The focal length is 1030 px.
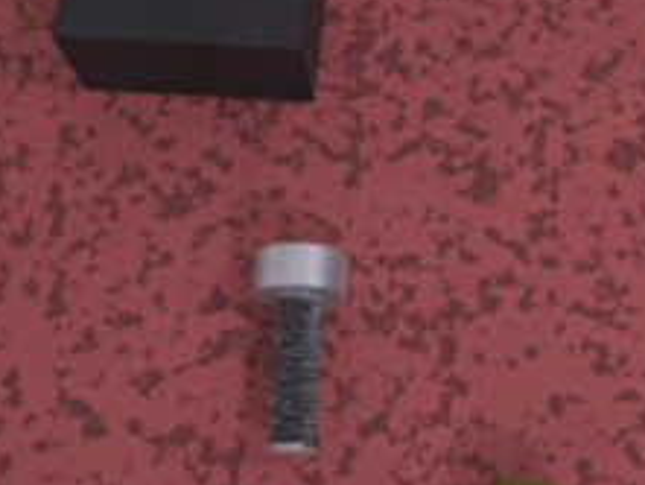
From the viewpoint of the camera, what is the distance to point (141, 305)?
0.434 metres

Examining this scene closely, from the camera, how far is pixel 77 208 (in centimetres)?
45.2

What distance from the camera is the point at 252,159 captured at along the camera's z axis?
0.452 metres

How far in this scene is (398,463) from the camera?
0.401 metres

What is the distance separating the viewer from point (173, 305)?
432 mm

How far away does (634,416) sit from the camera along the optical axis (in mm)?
398

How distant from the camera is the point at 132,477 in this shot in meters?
0.410

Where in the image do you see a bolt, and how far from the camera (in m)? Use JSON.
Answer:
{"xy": [299, 302], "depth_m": 0.400}

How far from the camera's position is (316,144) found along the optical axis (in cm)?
45.1
